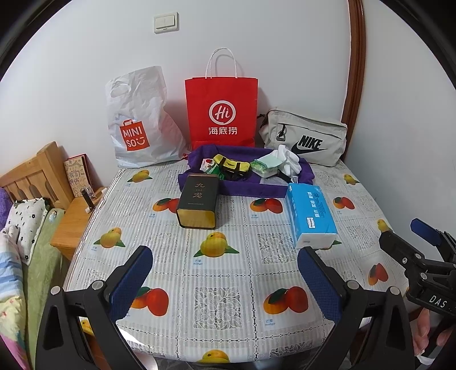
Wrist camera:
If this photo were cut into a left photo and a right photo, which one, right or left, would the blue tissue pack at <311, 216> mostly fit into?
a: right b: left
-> a
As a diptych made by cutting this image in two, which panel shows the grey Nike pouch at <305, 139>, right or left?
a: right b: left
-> a
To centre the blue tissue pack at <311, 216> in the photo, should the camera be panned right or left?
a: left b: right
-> b
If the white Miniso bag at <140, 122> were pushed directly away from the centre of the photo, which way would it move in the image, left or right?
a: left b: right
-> a
